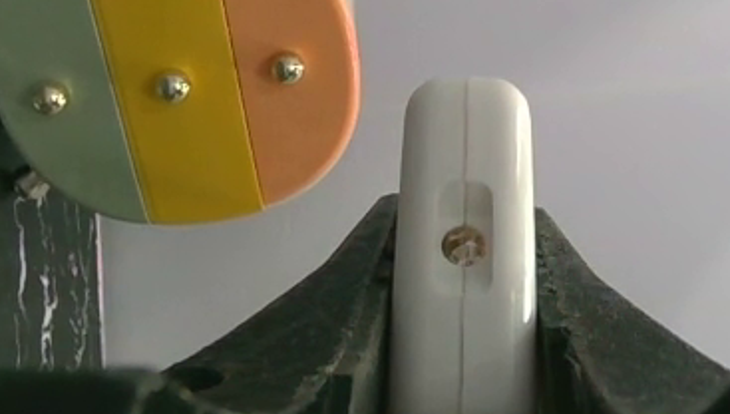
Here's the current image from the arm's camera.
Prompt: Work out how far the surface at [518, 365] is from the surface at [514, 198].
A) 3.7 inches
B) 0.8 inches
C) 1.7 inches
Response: B

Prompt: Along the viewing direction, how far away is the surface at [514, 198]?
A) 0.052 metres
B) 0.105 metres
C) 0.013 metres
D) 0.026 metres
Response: B

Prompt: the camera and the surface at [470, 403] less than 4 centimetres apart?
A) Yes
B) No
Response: B

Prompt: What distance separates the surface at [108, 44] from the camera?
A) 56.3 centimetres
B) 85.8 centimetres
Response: A

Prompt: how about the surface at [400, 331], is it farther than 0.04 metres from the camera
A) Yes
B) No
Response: A

